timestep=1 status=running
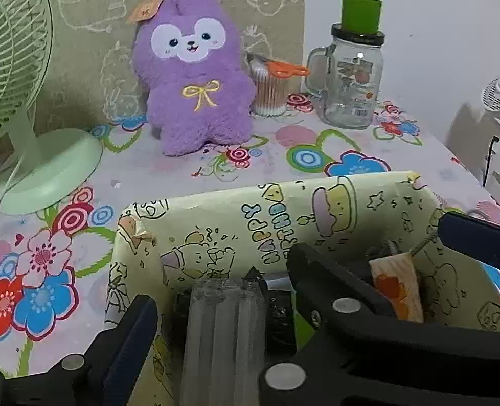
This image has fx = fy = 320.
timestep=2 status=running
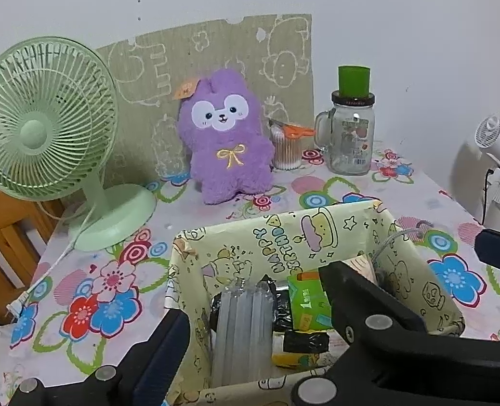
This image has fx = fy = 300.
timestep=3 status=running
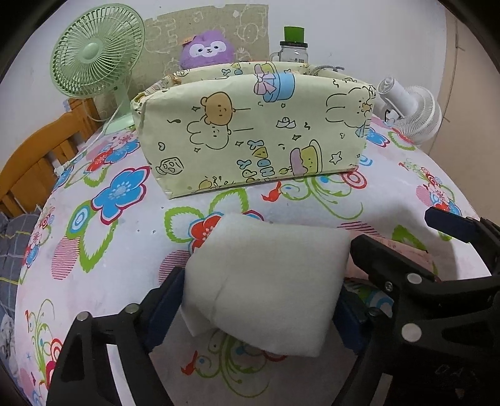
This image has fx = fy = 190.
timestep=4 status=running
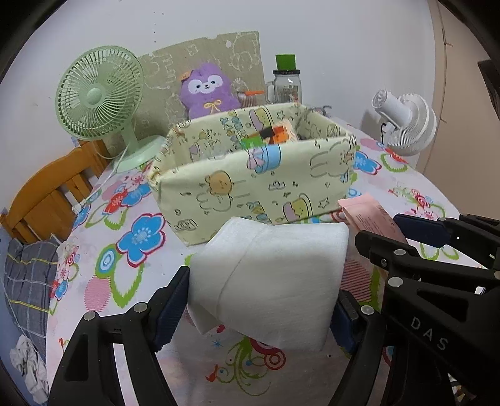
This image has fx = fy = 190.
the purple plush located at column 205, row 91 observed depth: 39 centimeters
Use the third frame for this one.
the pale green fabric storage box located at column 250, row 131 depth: 13 centimeters
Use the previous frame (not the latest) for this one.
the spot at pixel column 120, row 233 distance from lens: 15 centimeters
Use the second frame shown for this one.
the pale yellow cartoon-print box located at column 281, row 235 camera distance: 27 centimeters
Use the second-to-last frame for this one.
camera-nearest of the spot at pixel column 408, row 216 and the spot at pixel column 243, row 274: the spot at pixel column 243, row 274
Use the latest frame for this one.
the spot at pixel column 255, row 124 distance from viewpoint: 26 centimeters
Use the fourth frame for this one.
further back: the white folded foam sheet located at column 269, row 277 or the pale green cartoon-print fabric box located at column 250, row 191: the pale green cartoon-print fabric box
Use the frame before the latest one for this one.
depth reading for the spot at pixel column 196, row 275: 10 centimeters
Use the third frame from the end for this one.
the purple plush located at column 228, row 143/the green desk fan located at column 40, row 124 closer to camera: the green desk fan
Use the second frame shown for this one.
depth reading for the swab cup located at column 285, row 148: 51 centimeters
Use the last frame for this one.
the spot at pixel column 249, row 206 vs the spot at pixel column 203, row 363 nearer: the spot at pixel column 203, row 363
